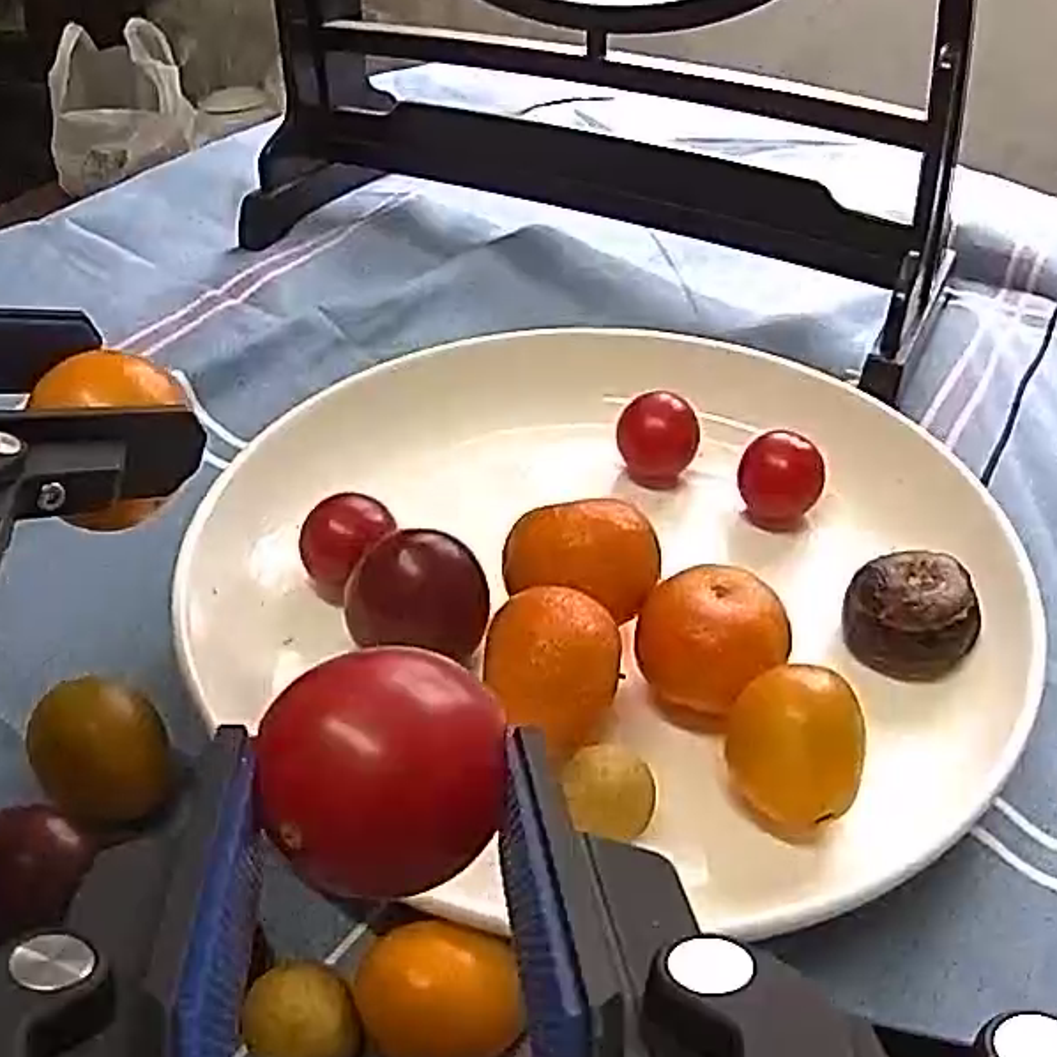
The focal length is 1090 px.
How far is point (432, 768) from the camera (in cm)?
11.1
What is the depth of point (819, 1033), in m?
0.068
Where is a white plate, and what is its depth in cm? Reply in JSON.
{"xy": [469, 433], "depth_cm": 39.6}
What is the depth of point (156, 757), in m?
0.276
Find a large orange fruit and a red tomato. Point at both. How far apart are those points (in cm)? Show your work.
Large orange fruit: at (714, 624), depth: about 27.5 cm
Red tomato: at (380, 760), depth: about 11.0 cm
Offset in the image plane: about 8.7 cm
Depth offset = 27.5 - 11.0 = 16.5 cm
Total distance = sqrt(offset in the image plane^2 + depth offset^2) = sqrt(8.7^2 + 16.5^2) = 18.7 cm
